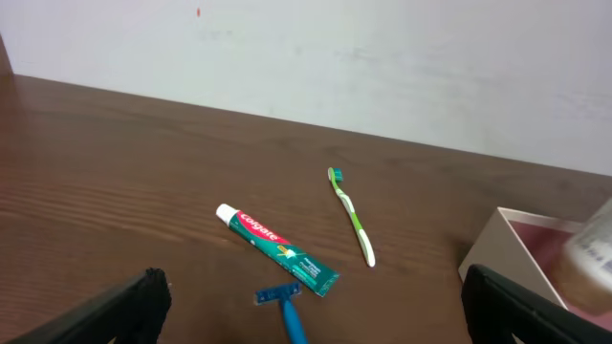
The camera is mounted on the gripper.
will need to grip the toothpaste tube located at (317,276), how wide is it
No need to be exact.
2cm

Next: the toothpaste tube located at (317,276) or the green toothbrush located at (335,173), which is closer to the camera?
The toothpaste tube

